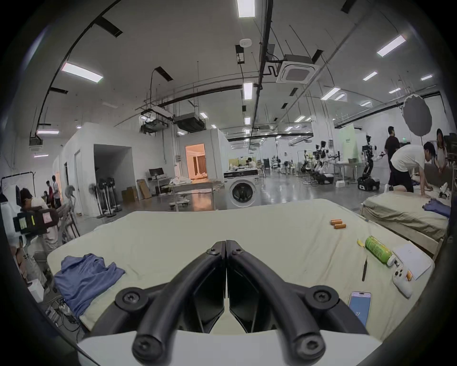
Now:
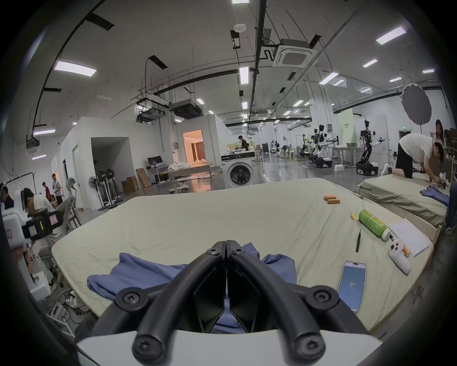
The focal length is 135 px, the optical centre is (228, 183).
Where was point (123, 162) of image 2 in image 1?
[125, 171]
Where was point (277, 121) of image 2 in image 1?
[278, 136]
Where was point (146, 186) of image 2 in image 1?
[146, 198]
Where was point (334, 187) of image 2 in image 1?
[339, 209]
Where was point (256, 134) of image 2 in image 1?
[257, 149]
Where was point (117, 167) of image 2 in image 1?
[118, 176]
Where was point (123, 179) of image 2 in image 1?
[123, 188]
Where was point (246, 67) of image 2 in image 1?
[250, 83]
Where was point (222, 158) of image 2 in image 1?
[225, 175]
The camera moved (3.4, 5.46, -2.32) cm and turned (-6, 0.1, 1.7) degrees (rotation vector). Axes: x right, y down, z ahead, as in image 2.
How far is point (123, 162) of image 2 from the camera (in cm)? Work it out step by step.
Same point in image 1: (125, 171)
Lens distortion: too large to triangulate
Depth ≈ 484.7 cm
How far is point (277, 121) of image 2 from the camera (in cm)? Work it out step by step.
Same point in image 1: (278, 136)
Lens distortion: too large to triangulate
Depth ≈ 762.5 cm
